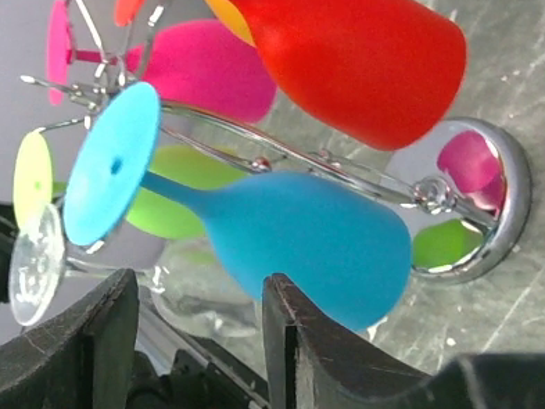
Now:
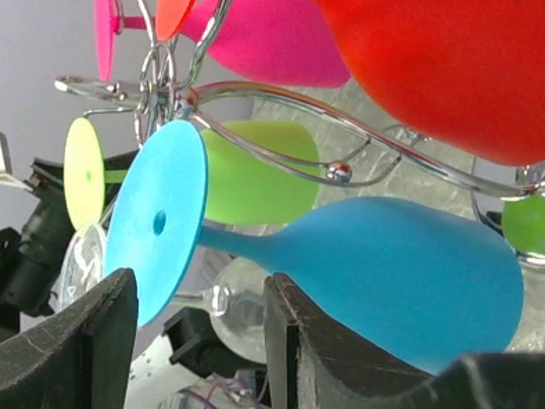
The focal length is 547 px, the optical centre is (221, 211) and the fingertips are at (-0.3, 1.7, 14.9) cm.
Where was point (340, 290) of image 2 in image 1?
[265, 247]
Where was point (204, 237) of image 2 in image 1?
[149, 179]
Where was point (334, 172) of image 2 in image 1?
[257, 166]
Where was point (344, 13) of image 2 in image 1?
[261, 17]
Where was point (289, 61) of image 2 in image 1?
[216, 94]
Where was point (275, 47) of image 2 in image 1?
[205, 81]
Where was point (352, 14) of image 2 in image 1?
[268, 18]
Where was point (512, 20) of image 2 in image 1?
[385, 28]
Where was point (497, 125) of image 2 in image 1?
[379, 108]
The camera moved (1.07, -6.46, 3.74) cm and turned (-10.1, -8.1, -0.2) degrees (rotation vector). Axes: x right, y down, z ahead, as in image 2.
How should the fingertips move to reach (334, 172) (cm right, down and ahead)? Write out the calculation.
Same point in image 1: (257, 166)
Lens distortion: small
With the camera's turn undone = (257, 166) rotated by (10.1, 8.1, 0.2) degrees = (339, 65)
Disparity in y = 65 − 172 = -107 px
Pixels from centre = 65 − 211 = -146 px
Depth = (focal length × move down − pixels from centre × move ahead) ÷ disparity = (547 × (-6.46) − (-146) × 3.74) ÷ (-107) = (-3533.62 − (-546.04)) ÷ (-107) = -2987.58 ÷ (-107) = 27.9 cm
Right of the camera = (x − centre x) × depth ÷ focal length = (334 − 221) × 27.9 ÷ 547 = 5.8 cm
Down from the camera = (y − centre y) × depth ÷ focal length = (172 − 211) × 27.9 ÷ 547 = -2.0 cm
From the fingertips = (right, down, depth) − fingertips = (5.8, -2.0, 27.9) − (-0.3, 1.7, 14.9) = (6.1, -3.7, 13.0) cm
Would the fingertips close on that exact spot? no
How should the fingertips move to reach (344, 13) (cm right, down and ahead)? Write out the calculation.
Same point in image 1: (261, 17)
Lens distortion: small
With the camera's turn undone = (261, 17) rotated by (10.1, 8.1, 0.2) degrees = (348, -106)
Disparity in y = -106 − 13 = -119 px
Pixels from centre = -106 − 211 = -317 px
Depth = (focal length × move down − pixels from centre × move ahead) ÷ disparity = (547 × (-6.46) − (-317) × 3.74) ÷ (-119) = (-3533.62 − (-1185.58)) ÷ (-119) = -2348.04 ÷ (-119) = 19.7 cm
Right of the camera = (x − centre x) × depth ÷ focal length = (344 − 221) × 19.7 ÷ 547 = 4.4 cm
Down from the camera = (y − centre y) × depth ÷ focal length = (13 − 211) × 19.7 ÷ 547 = -7.1 cm
From the fingertips = (right, down, depth) − fingertips = (4.4, -7.1, 19.7) − (-0.3, 1.7, 14.9) = (4.7, -8.8, 4.8) cm
Would the fingertips close on that exact spot? no
